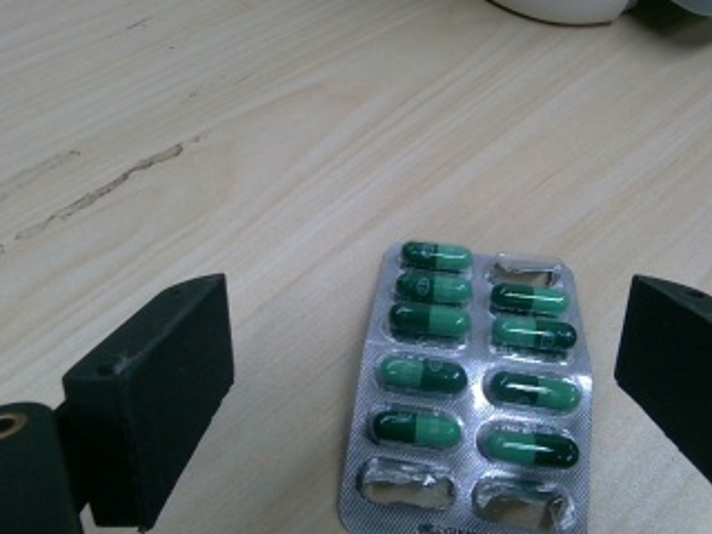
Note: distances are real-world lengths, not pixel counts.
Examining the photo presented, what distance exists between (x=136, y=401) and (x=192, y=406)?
1.6 centimetres

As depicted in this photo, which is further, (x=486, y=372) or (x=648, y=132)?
(x=648, y=132)

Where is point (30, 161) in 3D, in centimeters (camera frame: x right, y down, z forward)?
(-11.9, -3.9, 18.2)

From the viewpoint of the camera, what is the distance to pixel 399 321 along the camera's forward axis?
0.433 feet

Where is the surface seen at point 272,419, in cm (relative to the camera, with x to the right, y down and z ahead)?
(-2.2, 4.1, 13.2)

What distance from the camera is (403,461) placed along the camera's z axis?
12.0cm

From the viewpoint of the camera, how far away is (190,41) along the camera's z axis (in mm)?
214

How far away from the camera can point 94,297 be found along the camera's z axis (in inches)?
6.03

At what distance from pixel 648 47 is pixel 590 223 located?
10.3 centimetres

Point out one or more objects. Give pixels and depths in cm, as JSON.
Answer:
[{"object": "blister pack", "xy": [472, 390], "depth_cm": 12.5}]

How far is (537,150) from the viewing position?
0.574 feet

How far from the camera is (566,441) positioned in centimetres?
11.5

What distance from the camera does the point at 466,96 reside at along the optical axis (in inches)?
7.46

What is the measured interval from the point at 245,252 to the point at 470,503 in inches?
3.87

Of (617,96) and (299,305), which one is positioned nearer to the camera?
(299,305)

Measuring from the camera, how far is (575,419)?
11.8 centimetres

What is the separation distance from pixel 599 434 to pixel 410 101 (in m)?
0.135

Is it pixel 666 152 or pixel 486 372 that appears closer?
pixel 486 372
